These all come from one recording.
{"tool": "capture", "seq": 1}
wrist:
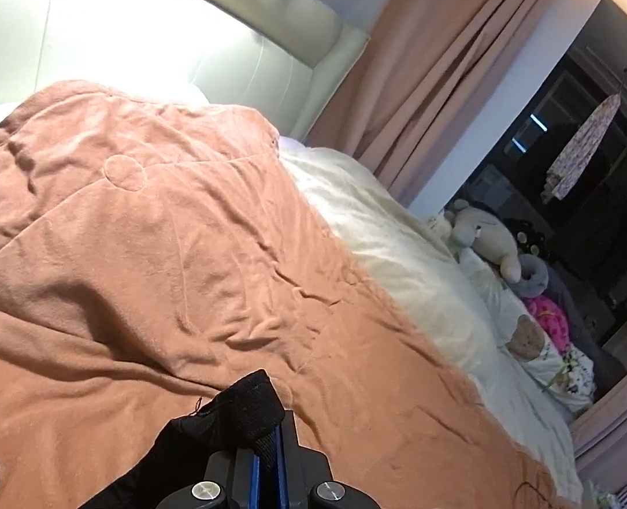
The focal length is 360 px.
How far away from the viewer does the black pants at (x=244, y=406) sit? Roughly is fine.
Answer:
94 millimetres
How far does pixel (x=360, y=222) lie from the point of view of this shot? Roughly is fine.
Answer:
869 millimetres
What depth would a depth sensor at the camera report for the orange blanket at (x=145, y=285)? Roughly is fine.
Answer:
317 millimetres
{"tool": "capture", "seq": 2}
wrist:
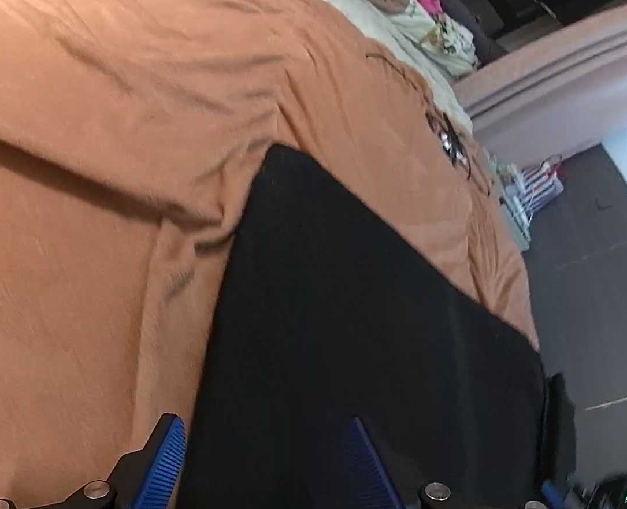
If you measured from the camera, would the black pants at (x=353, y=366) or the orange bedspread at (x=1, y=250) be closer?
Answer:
the orange bedspread
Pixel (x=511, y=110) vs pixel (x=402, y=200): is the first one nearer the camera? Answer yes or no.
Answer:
no
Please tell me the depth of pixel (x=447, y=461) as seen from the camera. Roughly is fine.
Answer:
246 millimetres
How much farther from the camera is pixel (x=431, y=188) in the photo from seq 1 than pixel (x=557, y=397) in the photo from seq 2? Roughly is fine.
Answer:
786 millimetres
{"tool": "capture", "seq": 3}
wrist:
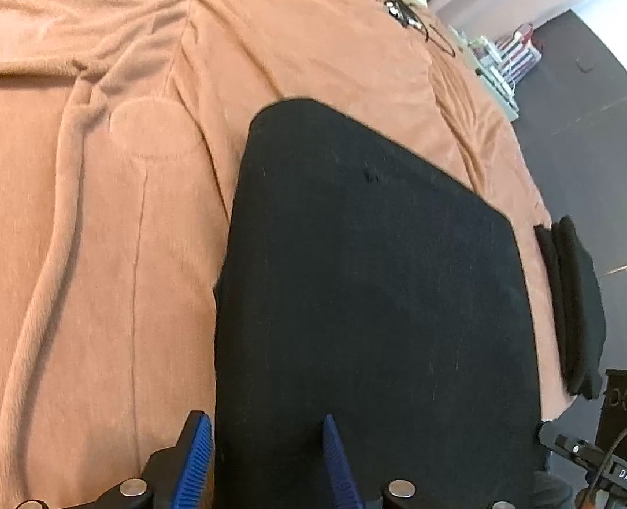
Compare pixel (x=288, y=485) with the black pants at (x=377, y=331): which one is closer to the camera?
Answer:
pixel (x=288, y=485)
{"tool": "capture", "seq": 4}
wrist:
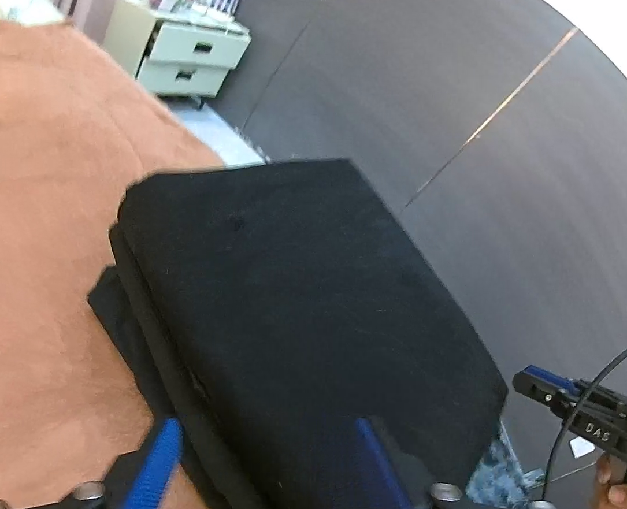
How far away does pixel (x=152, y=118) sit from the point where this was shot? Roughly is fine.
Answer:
402 millimetres
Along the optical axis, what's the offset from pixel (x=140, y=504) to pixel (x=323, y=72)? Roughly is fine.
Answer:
1008 millimetres
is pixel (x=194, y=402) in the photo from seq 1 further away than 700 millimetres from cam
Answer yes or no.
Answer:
no
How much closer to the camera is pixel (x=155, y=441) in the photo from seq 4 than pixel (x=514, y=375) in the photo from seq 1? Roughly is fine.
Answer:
964 millimetres
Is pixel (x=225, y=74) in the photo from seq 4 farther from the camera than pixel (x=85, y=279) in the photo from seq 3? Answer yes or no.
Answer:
yes
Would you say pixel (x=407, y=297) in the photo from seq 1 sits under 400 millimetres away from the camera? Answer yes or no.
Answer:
no
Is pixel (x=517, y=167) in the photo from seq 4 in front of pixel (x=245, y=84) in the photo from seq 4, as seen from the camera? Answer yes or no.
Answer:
yes
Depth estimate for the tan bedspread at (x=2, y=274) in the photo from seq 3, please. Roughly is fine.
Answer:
101 millimetres
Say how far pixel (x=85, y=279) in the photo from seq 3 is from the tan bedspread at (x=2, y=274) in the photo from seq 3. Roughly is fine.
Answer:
38 millimetres
